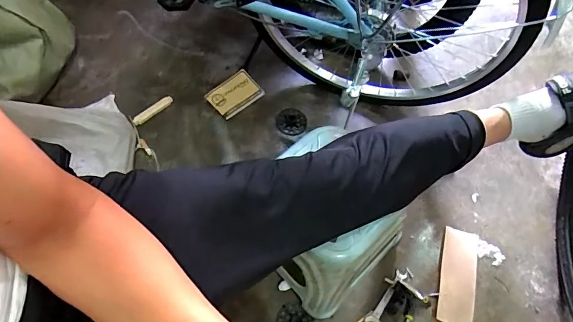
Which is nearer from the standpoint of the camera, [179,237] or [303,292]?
[179,237]

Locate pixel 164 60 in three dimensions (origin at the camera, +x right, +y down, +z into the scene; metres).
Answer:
(-0.336, -0.277, 1.024)

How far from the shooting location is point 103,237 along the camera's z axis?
0.314 metres

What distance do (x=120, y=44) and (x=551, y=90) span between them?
102.4 centimetres

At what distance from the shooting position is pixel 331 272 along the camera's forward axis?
595mm

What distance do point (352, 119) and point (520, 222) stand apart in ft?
1.519

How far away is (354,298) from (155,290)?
0.529 metres

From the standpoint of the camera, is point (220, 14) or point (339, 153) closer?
point (339, 153)

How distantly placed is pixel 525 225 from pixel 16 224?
95.6 cm

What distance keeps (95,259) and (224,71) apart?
0.792 meters

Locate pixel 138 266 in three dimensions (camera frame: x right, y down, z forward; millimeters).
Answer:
(-126, 90, 318)

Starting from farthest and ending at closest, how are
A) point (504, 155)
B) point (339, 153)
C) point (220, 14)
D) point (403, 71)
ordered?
1. point (220, 14)
2. point (403, 71)
3. point (504, 155)
4. point (339, 153)

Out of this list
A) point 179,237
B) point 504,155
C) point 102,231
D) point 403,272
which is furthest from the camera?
point 504,155

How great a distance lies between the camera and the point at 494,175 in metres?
0.915

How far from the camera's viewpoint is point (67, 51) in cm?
90.5

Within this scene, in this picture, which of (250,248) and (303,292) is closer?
(250,248)

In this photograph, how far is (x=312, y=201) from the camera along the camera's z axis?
0.512 meters

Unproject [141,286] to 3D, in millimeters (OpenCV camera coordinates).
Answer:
(-123, 106, 316)

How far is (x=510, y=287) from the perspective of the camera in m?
0.783

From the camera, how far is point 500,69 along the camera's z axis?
0.736m

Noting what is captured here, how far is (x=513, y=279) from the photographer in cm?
78.9

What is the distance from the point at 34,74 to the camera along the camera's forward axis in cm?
82.4

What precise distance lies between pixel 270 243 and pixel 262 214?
4.4 centimetres
